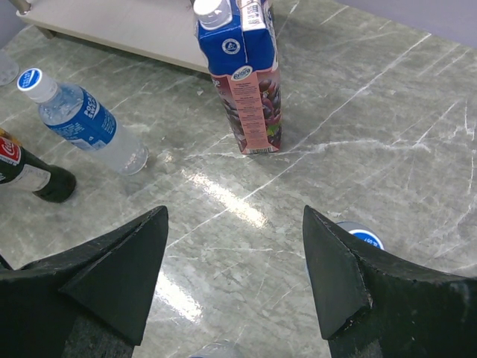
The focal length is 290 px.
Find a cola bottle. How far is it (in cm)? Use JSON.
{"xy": [24, 171], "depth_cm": 40.4}
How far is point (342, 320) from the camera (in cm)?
8.5
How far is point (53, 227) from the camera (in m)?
0.478
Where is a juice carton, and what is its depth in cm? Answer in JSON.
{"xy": [235, 33], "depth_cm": 25.2}
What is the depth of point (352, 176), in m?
0.420
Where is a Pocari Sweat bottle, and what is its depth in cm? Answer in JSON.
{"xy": [68, 110], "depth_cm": 33.5}
